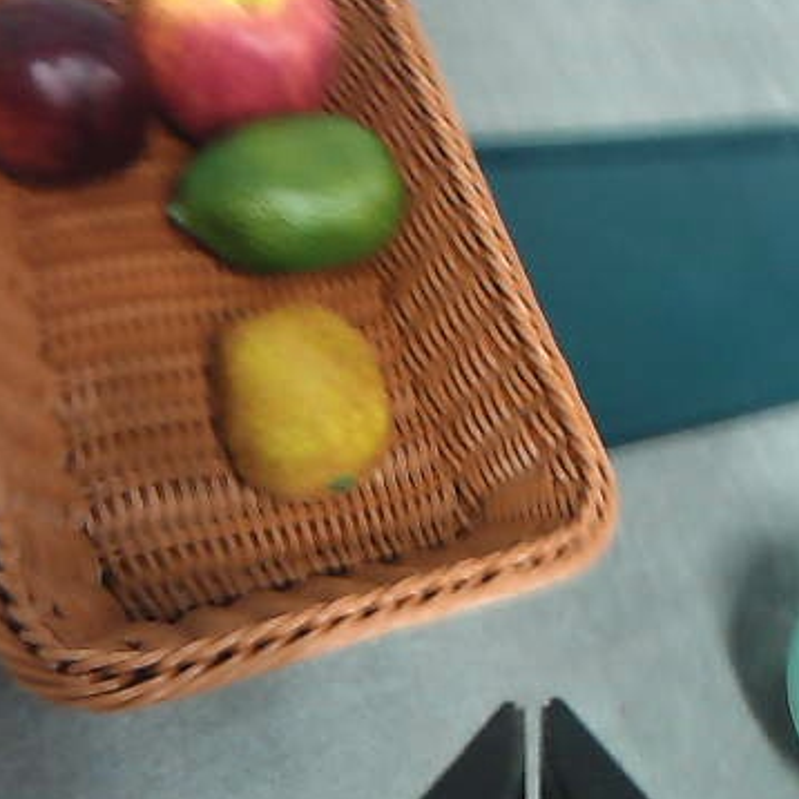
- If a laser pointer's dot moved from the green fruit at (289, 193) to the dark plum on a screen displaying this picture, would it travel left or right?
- Left
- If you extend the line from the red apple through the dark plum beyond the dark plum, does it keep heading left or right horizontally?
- Left
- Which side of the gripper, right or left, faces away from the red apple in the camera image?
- Right
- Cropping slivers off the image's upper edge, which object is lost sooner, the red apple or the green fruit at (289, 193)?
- The red apple
